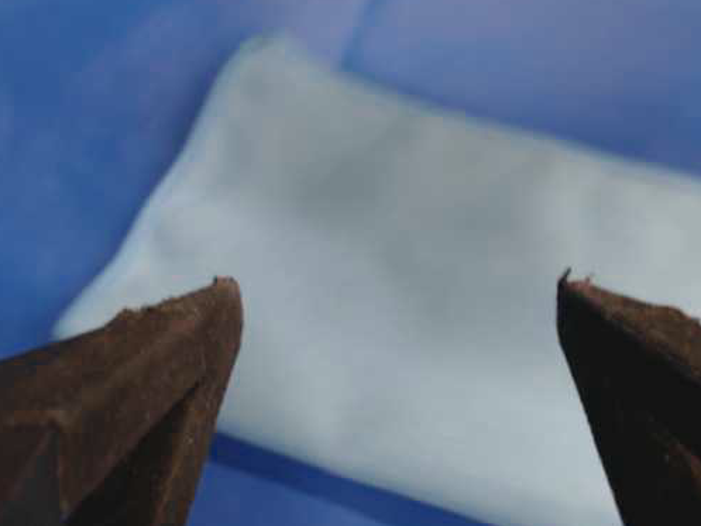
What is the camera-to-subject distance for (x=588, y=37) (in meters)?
0.368

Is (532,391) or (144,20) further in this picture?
(144,20)

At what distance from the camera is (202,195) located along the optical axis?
31.4 centimetres

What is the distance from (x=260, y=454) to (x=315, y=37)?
175 millimetres

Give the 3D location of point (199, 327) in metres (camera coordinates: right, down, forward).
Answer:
(-0.021, 0.009, 0.126)

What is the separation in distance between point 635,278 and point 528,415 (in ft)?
0.212

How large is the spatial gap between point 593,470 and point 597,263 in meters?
0.074

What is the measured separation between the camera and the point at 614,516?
256 mm

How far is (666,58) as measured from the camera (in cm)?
36.4

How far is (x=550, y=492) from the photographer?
262mm

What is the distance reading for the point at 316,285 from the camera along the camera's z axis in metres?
0.297

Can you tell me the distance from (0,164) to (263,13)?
0.395ft

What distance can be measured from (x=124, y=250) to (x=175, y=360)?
194 mm

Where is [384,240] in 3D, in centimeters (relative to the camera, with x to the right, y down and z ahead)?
(1.2, -0.8, 30.8)

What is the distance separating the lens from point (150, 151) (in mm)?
326

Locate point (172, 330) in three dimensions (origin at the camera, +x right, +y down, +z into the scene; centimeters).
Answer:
(-2.3, 0.9, 11.5)

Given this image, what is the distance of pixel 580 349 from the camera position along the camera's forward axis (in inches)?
5.50

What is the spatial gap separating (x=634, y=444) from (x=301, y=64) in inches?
9.89

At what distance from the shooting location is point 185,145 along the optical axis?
1.075 feet
